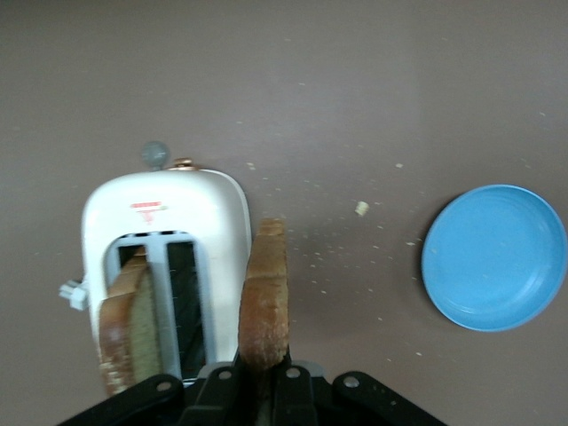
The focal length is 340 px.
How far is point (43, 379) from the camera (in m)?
0.465
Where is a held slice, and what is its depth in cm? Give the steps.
Pixel: (264, 303)
Edge pixels: (241, 296), (287, 296)
Size in the image = 287 - 241 = 46 px
True size: about 1.7 cm
Depth = focal length * true size / size in the image = 340 * 1.7 / 46 = 12.6 cm
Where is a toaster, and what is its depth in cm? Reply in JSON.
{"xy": [169, 213], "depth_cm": 28.8}
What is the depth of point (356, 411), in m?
0.098
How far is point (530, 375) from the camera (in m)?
0.499
